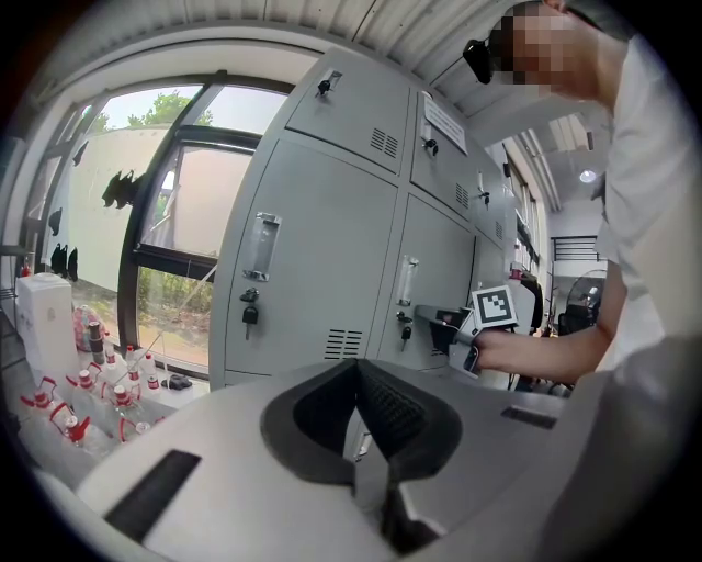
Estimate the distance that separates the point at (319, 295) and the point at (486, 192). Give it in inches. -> 25.0 in
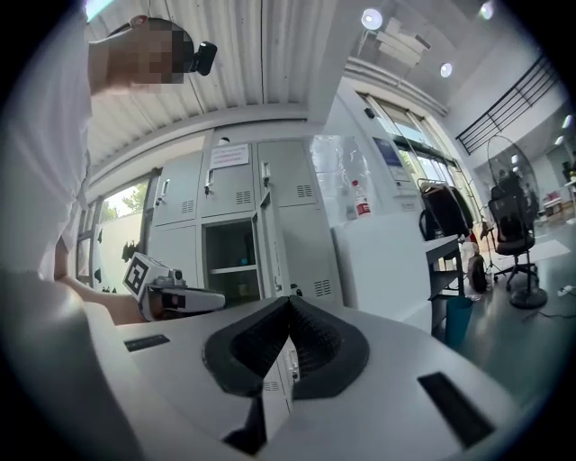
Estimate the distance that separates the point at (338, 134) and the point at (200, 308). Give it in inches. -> 71.0 in
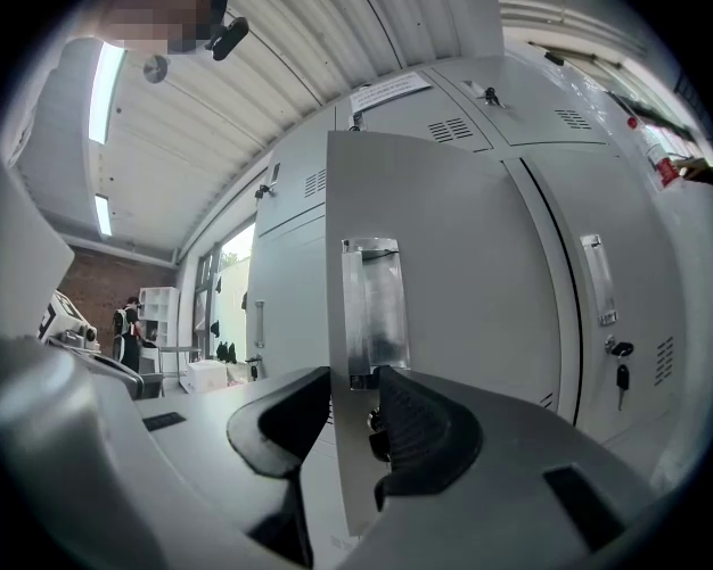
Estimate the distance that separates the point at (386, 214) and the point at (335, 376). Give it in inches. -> 4.8 in
